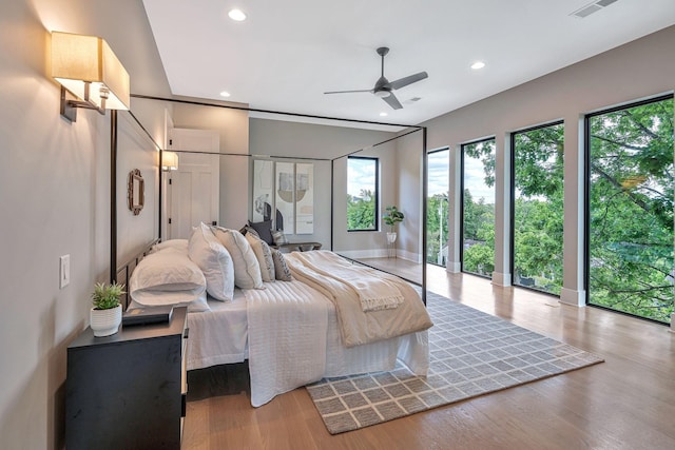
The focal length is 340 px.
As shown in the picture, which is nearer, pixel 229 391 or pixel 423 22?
pixel 229 391

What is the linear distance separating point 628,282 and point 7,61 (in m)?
5.36

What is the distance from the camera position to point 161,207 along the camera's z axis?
13.9 feet

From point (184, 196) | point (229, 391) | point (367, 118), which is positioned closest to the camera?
point (229, 391)

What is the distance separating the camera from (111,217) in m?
1.98

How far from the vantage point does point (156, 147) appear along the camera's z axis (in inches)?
148

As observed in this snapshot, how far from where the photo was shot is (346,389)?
7.60ft

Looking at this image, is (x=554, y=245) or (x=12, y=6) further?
(x=554, y=245)

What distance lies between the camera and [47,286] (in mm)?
1286

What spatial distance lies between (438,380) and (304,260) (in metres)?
1.71

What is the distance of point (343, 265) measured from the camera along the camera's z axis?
11.1 feet

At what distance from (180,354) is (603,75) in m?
5.12

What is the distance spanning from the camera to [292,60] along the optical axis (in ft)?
13.7

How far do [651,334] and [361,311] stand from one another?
3127 millimetres

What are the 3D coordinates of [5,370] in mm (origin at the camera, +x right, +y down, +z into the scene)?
(-993, 436, 1011)

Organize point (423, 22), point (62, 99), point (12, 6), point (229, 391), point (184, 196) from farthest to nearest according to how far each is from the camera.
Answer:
point (184, 196)
point (423, 22)
point (229, 391)
point (62, 99)
point (12, 6)

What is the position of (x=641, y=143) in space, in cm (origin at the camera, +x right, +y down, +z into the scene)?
(343, -92, 381)

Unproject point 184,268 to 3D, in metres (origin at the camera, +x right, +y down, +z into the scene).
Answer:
(-0.93, 0.26, 2.06)

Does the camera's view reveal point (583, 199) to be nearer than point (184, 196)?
Yes

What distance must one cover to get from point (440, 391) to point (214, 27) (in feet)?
12.6

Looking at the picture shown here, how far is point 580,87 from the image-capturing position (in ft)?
13.8

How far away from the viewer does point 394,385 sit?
7.80 ft

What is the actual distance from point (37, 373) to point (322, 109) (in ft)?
18.8
